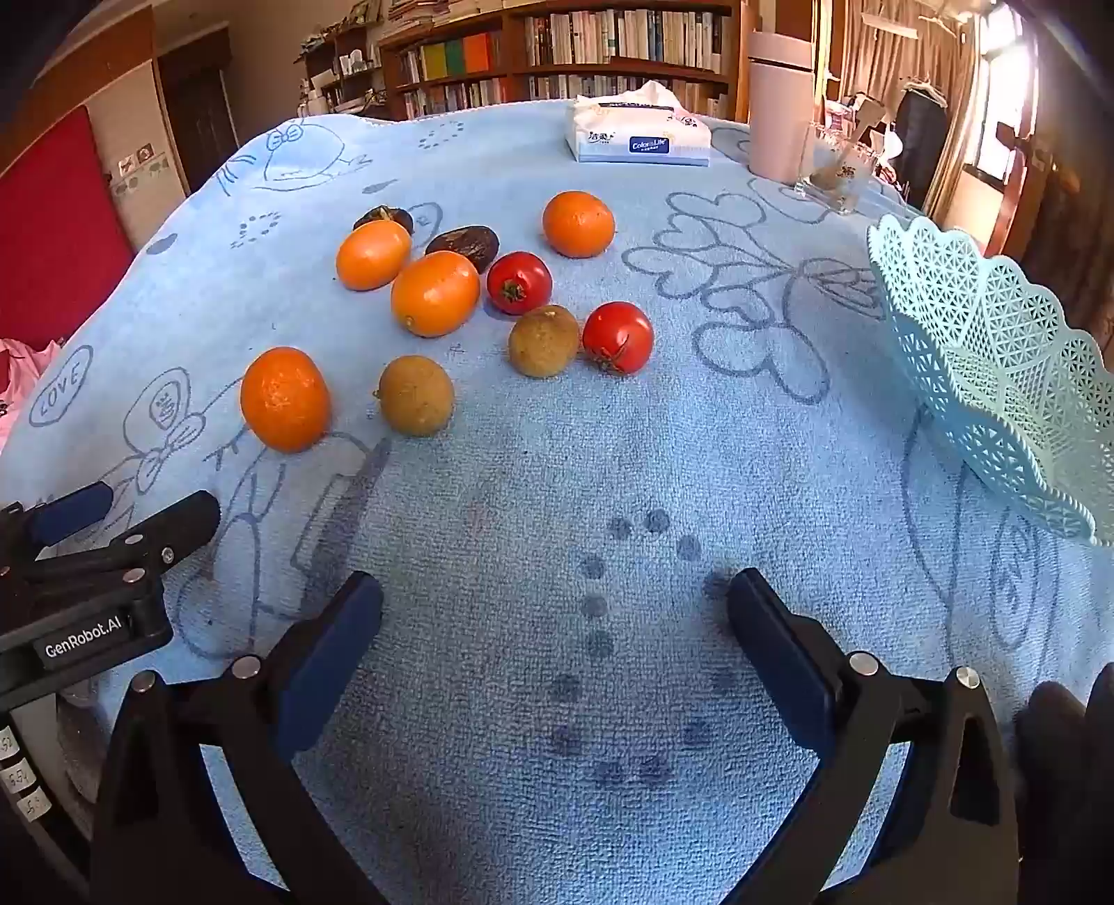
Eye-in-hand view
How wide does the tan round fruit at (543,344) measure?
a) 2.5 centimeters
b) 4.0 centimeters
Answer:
a) 2.5 centimeters
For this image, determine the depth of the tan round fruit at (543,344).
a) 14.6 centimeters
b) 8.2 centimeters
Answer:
a) 14.6 centimeters
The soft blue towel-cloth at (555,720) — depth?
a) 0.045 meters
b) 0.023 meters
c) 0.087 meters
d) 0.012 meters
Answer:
c) 0.087 meters
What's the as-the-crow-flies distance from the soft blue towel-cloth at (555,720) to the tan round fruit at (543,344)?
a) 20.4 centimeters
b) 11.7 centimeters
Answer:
b) 11.7 centimeters
